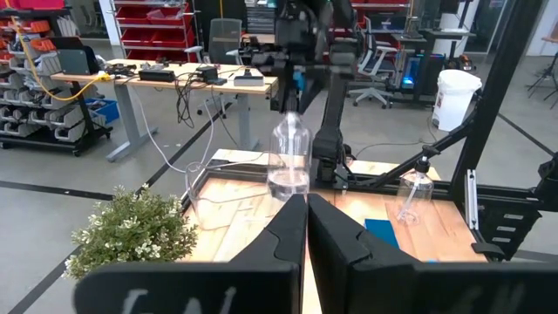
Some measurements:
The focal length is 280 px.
- Camera-to-bottle at (291, 135) range? Round it.
- 46 cm
